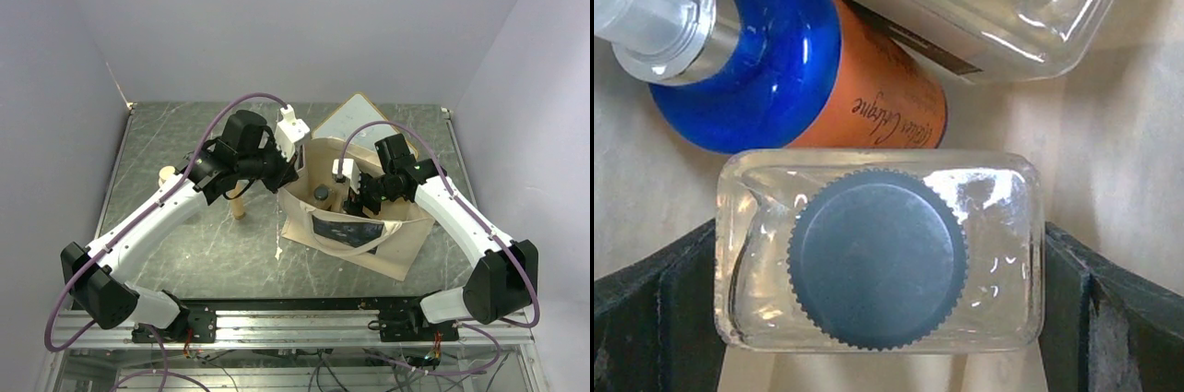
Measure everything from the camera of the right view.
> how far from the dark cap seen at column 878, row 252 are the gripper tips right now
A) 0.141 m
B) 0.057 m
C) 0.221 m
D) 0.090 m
B
